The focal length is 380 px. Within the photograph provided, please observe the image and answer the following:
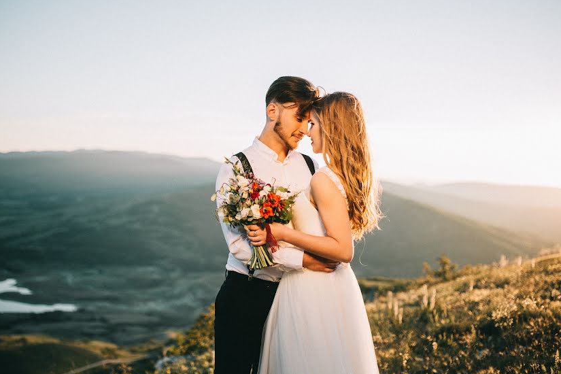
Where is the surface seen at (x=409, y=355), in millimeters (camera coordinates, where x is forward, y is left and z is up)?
(5932, -2032, -2646)

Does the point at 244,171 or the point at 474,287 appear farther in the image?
the point at 474,287

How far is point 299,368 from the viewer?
3.22 m

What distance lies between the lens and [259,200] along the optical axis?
3084mm

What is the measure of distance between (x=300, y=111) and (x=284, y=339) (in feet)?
7.24

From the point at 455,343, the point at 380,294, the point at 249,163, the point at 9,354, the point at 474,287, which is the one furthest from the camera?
the point at 9,354

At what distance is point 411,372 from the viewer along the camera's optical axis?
5378mm

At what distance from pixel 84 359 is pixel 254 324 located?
127 feet

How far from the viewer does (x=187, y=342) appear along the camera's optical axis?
17.4m

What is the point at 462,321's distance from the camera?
638 cm

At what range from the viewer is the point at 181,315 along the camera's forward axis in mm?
58676

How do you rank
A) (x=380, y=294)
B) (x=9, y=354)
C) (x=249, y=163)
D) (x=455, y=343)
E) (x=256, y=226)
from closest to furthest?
(x=256, y=226), (x=249, y=163), (x=455, y=343), (x=380, y=294), (x=9, y=354)

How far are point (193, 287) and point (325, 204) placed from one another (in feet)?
247

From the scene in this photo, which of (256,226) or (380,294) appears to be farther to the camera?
(380,294)

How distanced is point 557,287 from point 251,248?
20.2 ft

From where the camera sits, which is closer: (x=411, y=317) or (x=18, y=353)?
(x=411, y=317)

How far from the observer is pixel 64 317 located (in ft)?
179

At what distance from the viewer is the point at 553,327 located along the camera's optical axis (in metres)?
5.12

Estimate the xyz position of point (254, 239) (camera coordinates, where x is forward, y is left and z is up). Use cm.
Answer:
(318, 22, -44)

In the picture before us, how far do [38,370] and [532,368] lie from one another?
3765 centimetres

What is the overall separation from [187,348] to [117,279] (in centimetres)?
6777

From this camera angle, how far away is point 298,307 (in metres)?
3.32

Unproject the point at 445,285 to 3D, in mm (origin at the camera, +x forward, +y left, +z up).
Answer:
(11171, -4887, -2926)
